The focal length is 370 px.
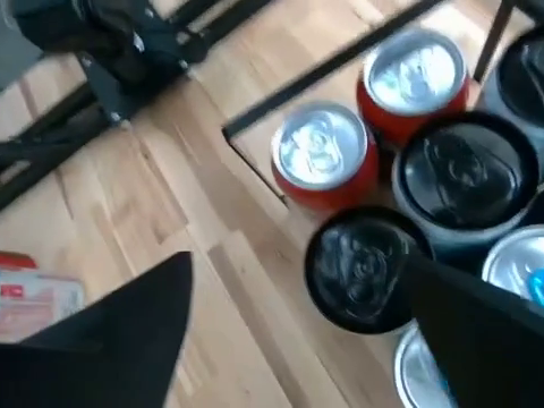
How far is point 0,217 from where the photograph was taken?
49.2 centimetres

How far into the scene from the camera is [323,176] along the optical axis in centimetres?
20.4

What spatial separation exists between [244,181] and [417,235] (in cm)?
26.6

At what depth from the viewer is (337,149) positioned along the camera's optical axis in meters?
0.21

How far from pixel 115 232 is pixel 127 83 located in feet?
0.59

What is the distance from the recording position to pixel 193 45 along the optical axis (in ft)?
1.48

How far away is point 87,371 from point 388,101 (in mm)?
196

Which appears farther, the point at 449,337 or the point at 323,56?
the point at 323,56

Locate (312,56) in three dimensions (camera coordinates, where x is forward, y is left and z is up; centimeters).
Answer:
(42.0, -4.6, 17.0)

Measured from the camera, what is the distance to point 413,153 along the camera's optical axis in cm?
16.3

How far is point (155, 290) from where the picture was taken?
0.255 ft

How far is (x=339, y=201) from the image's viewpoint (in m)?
0.21

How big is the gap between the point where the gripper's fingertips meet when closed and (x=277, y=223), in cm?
27.0

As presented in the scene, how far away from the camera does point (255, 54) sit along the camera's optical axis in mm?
443

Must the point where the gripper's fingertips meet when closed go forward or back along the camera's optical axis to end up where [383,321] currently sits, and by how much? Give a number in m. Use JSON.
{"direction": "forward", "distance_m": 0.042}

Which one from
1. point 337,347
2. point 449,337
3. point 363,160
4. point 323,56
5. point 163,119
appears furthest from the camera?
point 163,119

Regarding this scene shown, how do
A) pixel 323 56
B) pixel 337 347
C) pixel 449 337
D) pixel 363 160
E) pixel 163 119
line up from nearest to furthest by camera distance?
pixel 449 337, pixel 363 160, pixel 337 347, pixel 323 56, pixel 163 119

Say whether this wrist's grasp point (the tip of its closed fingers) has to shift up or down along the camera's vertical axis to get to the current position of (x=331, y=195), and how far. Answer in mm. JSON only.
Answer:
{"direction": "up", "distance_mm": 23}

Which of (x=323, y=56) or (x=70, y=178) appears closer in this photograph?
(x=323, y=56)

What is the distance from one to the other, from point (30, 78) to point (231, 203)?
0.40 metres

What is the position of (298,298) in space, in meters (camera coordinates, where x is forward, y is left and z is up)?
(0.353, -0.026, -0.091)

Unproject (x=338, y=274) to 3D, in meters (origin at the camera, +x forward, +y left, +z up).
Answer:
(0.160, -0.029, -0.031)

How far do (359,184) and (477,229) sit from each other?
0.241 feet

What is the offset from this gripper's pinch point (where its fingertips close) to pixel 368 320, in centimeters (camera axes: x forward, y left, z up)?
(4.2, -2.9, -3.0)

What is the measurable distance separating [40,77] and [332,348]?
552mm

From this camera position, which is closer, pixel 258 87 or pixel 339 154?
pixel 339 154

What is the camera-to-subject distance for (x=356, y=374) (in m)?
0.32
